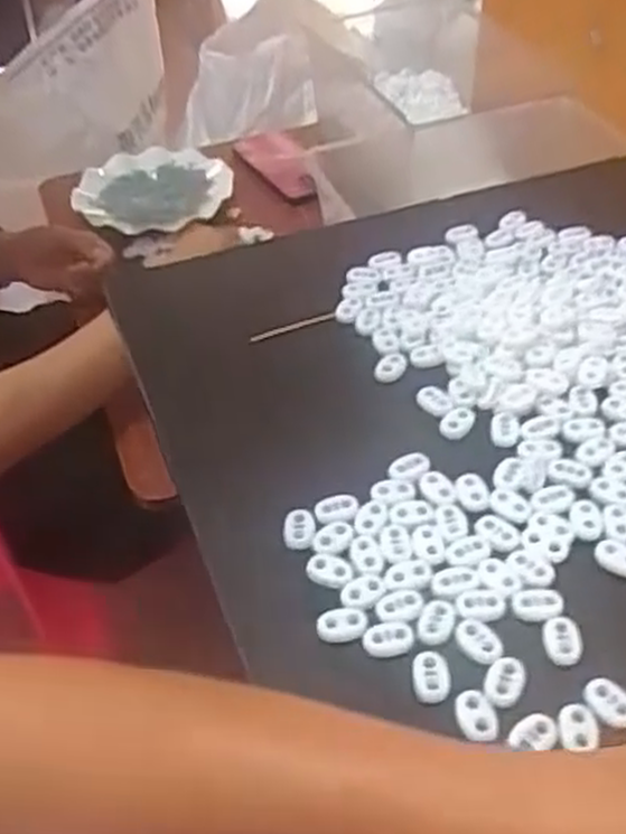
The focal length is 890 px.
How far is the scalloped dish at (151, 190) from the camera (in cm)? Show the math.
Endpoints: (70, 196), (233, 182)
Physical size ≈ 20.1 cm
Size in pixels = sqrt((233 - 70)^2 + (196 - 182)^2) = 164 px
Depth = focal length * physical size / size in pixels = 890 * 20.1 / 164 = 109.1 cm
